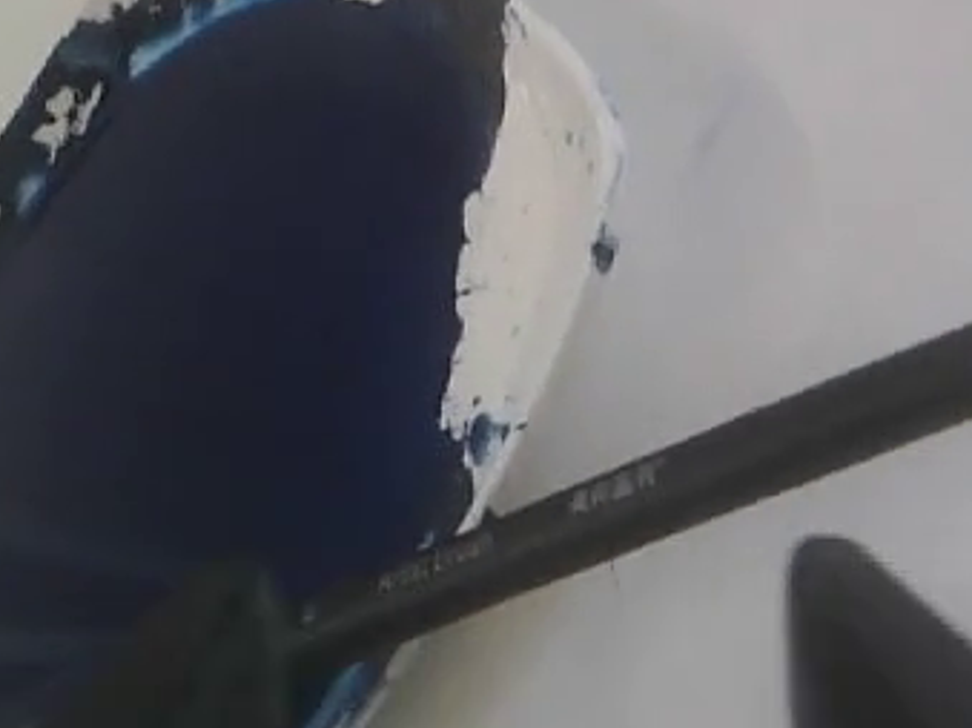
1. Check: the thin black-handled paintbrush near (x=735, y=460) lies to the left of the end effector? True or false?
false
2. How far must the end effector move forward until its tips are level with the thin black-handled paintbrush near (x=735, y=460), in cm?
5.3 cm
